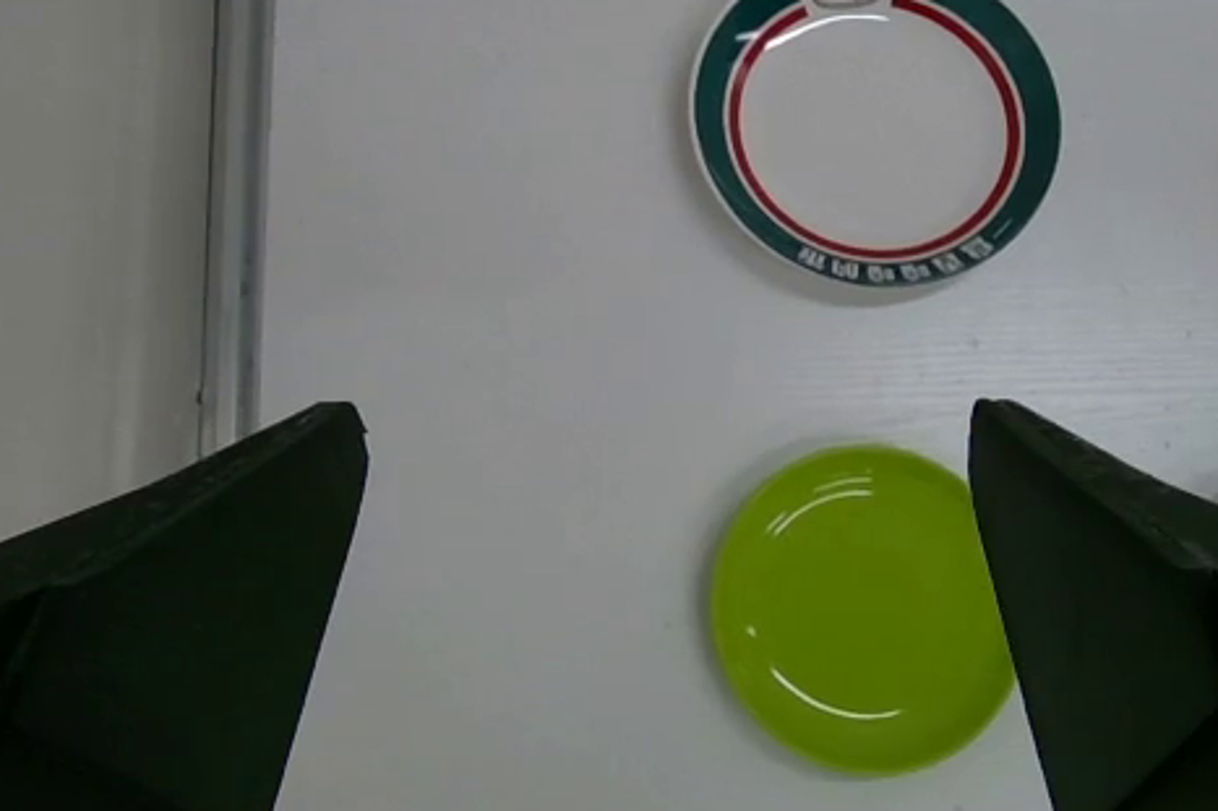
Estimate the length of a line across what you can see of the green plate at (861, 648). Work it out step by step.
Real size ≈ 14.9 cm
Opposite edges: (815, 455), (892, 772)
Apparent size = √((892 - 815)² + (772 - 455)²) = 326 px
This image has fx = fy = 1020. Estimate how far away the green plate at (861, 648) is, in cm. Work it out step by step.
Depth = focal length × real size / apparent size = 1020 × 14.9 / 326 = 46.6 cm
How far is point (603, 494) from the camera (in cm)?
50.4
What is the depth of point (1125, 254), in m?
0.548
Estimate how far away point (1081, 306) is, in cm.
53.9
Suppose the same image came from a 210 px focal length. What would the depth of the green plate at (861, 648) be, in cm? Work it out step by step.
Depth = focal length × real size / apparent size = 210 × 14.9 / 326 = 9.6 cm
